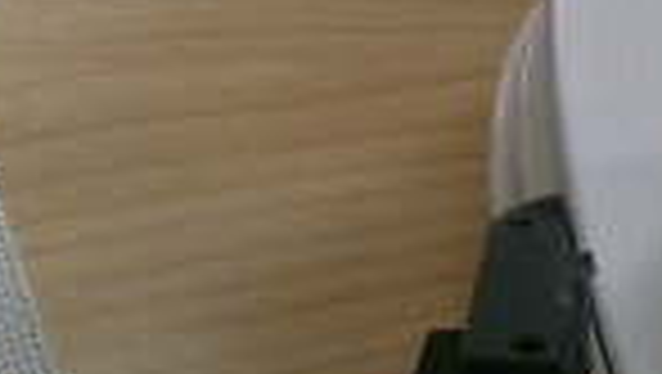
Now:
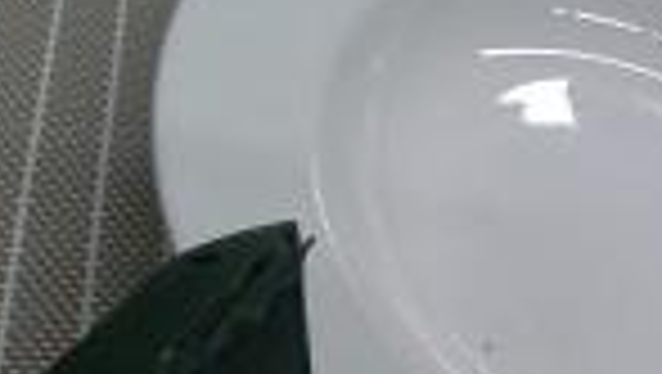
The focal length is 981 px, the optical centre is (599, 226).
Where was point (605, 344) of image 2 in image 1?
out of view
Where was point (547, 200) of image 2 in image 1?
out of view
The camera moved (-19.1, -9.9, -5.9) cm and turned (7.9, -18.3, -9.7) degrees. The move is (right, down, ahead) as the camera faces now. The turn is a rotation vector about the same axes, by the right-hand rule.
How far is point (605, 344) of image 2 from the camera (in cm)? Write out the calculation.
In image 1: out of view, so can't triangulate
Estimated depth ≈ 21.6 cm
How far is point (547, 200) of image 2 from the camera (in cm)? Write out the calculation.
In image 1: out of view, so can't triangulate
Estimated depth ≈ 23.2 cm
